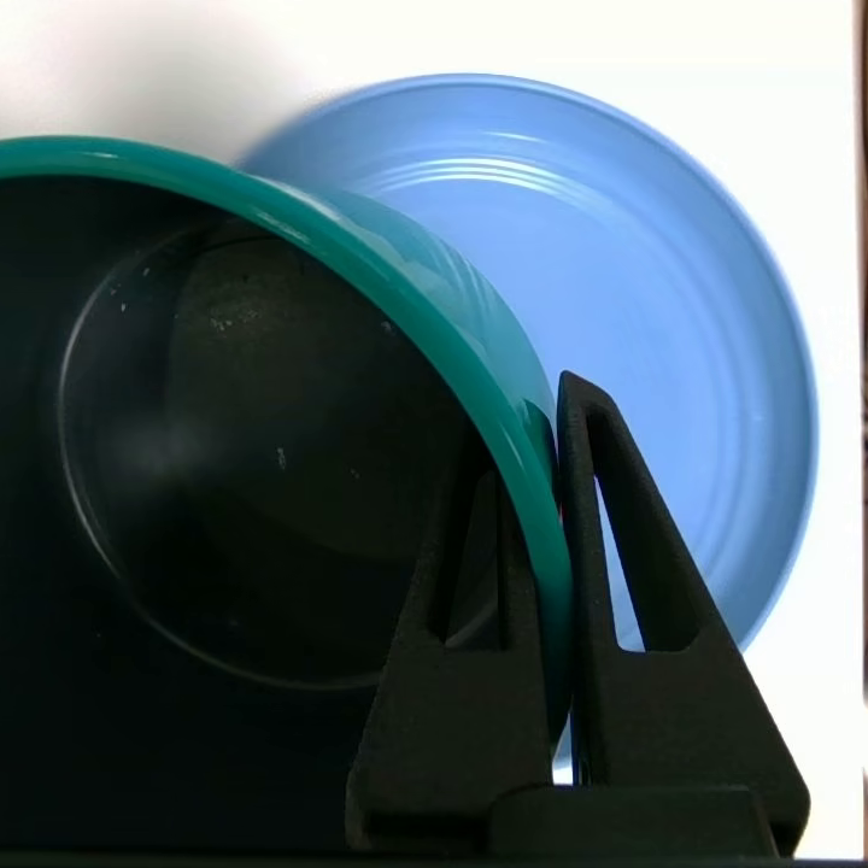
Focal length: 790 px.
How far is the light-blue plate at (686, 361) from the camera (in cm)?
24.0
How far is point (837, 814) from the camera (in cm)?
25.7
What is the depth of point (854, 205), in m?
0.287
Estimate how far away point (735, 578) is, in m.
0.244
